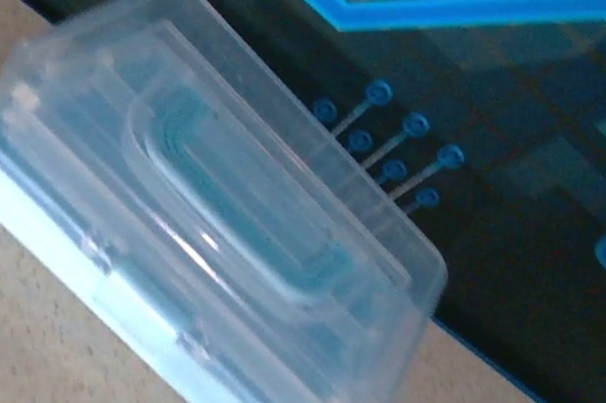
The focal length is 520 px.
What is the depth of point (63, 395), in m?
0.307
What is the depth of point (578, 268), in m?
0.423
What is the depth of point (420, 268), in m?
0.328
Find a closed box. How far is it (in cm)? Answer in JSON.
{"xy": [110, 296], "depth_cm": 27.4}
